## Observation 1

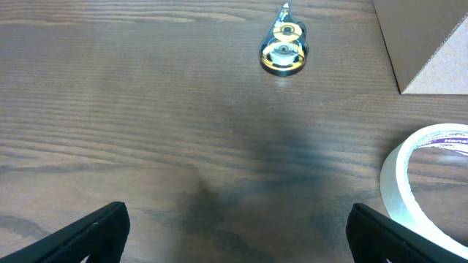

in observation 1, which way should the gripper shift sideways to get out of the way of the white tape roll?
left
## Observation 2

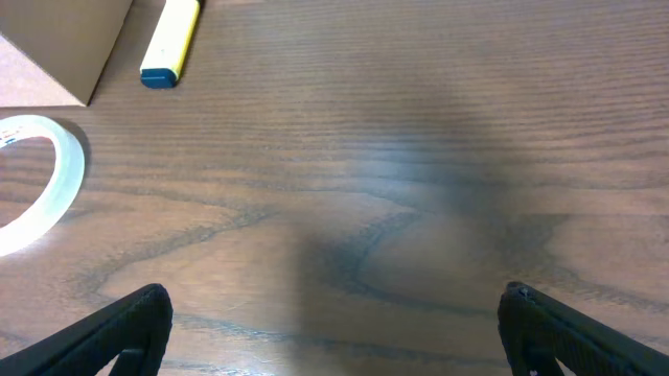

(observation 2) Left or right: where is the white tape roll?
left
